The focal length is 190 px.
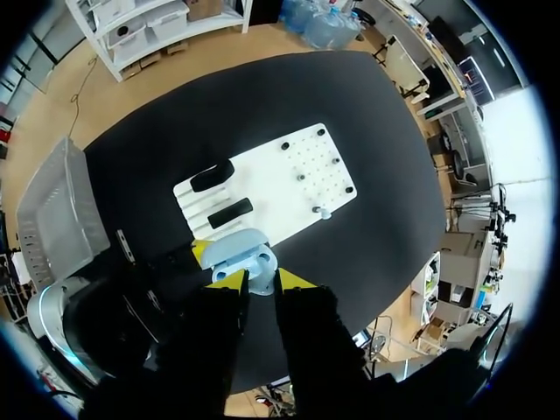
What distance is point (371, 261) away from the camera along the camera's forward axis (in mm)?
342

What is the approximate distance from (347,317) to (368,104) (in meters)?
0.504

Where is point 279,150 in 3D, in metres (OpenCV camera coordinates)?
(0.018, -0.092, 0.305)

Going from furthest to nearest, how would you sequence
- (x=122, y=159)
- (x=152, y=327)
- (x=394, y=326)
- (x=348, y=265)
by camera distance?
(x=394, y=326) → (x=348, y=265) → (x=122, y=159) → (x=152, y=327)

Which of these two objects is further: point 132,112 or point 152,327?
point 132,112

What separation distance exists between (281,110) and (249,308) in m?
0.363

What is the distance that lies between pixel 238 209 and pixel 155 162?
170 millimetres

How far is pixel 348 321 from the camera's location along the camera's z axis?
32.9 centimetres

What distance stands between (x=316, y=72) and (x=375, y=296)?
1.770 ft

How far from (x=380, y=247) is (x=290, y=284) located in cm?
35.2

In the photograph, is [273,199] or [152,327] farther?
[273,199]

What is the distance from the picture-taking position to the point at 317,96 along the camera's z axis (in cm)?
33.0

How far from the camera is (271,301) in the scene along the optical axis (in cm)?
29.8

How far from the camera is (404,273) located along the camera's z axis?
0.366 meters

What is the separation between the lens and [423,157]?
0.400m

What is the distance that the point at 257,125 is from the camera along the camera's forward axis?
30.4 cm

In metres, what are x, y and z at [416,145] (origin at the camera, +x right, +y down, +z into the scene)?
(0.430, -0.172, 0.394)

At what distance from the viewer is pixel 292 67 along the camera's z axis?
32.3 centimetres

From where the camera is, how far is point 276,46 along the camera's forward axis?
1116 mm

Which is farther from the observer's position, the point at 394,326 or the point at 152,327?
the point at 394,326

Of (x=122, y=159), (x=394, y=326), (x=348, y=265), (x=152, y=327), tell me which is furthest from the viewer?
(x=394, y=326)

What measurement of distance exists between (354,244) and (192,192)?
1.027ft

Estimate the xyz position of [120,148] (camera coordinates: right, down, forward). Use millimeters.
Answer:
(-280, -106, 253)
